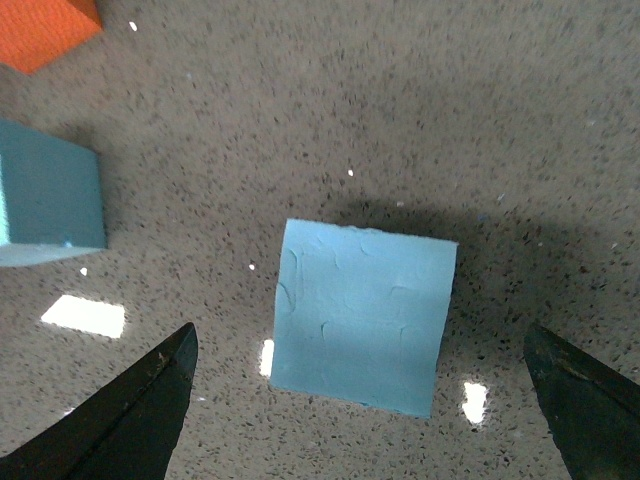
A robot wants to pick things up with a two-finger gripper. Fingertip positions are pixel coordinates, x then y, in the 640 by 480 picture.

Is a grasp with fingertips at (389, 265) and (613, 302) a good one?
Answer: No

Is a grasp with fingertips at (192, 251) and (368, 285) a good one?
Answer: No

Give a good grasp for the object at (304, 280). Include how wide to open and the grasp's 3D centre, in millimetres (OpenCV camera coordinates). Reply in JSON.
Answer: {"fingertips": [[272, 290], [468, 325]], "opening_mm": 82, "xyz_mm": [18, 26, 164]}

